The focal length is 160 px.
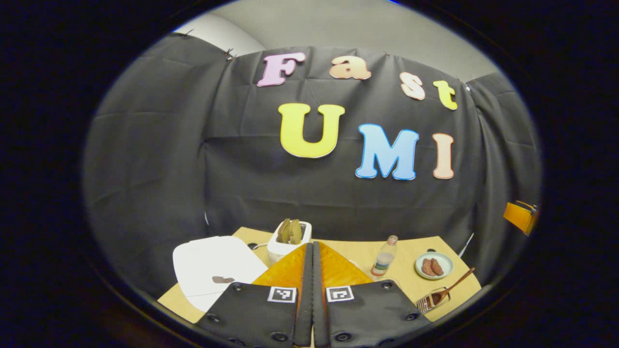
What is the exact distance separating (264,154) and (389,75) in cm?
91.1

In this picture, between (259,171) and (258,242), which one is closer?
(258,242)

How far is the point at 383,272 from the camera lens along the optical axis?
40.3 centimetres

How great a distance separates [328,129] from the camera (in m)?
0.758

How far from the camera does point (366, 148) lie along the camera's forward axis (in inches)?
29.01

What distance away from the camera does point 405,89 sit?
0.628 metres

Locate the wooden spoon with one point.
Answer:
(454, 285)

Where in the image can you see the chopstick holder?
(432, 300)

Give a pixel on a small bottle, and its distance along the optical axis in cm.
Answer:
[384, 256], 38.7 cm

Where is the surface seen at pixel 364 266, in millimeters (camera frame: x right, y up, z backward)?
(229, -432, -514)

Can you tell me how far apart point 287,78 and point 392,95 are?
24.37 inches

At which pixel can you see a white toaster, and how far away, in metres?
[289,240], 0.509 metres

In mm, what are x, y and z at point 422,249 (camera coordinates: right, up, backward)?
(594, -439, -557)

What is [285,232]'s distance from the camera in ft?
1.704

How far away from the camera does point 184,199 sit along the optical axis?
26.77 inches

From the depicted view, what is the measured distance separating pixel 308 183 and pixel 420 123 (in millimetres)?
741

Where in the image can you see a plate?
[434,266]

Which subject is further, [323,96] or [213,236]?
[213,236]

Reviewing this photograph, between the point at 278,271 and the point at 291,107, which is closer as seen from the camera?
the point at 278,271

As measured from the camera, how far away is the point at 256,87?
2.515ft

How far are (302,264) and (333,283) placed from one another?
35 mm

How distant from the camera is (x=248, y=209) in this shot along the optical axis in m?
0.862
